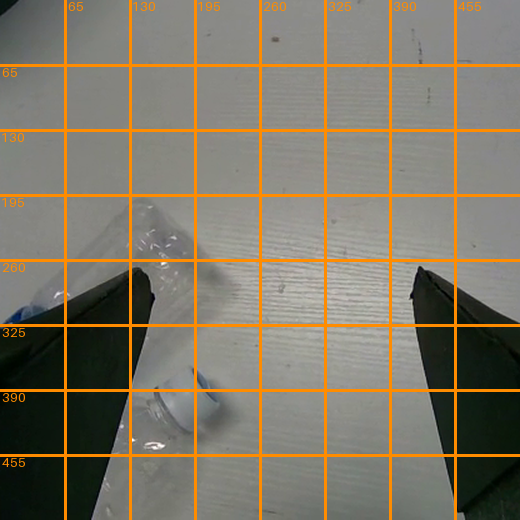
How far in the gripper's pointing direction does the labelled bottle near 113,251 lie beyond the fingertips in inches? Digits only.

4.7

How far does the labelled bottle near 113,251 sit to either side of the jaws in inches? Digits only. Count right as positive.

-5.0

